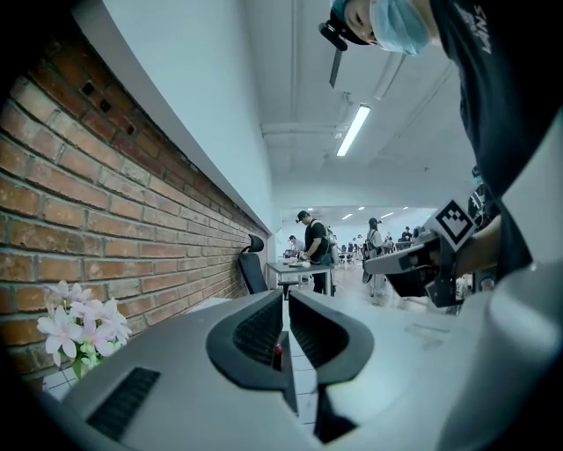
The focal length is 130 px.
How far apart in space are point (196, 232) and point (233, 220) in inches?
20.75

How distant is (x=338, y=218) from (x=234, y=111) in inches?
166.62

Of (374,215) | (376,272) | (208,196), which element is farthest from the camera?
(374,215)

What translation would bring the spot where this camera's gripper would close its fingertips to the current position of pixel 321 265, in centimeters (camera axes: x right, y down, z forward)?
(62.5, 60.6, 198.9)

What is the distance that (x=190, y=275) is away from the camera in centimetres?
54.3

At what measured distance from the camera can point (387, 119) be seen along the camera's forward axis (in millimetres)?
1635

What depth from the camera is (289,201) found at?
3.326 meters

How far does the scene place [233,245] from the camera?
112.8cm

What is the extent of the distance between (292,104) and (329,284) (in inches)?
111.03

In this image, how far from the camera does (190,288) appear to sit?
20.75 inches

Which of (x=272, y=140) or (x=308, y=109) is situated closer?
(x=308, y=109)

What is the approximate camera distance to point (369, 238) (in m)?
2.496

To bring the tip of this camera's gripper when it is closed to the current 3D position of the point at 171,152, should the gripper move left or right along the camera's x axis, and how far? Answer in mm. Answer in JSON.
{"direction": "left", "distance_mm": 477}

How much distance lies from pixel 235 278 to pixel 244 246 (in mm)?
416

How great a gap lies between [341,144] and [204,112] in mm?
2554

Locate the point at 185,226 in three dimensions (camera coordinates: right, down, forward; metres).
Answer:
(-0.455, 0.006, 0.539)

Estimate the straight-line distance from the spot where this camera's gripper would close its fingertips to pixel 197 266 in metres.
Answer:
0.694

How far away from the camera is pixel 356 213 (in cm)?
421.8

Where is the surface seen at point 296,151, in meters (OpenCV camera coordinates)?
(0.293, -1.583, 2.603)

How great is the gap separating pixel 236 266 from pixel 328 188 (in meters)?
3.000

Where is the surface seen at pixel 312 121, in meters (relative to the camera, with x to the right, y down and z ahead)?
(0.508, -1.780, 1.921)

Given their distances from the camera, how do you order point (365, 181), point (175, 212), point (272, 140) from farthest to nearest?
point (365, 181)
point (272, 140)
point (175, 212)

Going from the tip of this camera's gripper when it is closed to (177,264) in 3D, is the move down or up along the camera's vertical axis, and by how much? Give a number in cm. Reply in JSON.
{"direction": "down", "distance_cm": 11.3}

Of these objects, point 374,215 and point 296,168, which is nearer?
point 296,168

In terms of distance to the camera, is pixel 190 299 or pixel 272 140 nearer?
pixel 190 299

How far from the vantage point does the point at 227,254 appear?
0.989 meters

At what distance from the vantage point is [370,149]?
2.501m
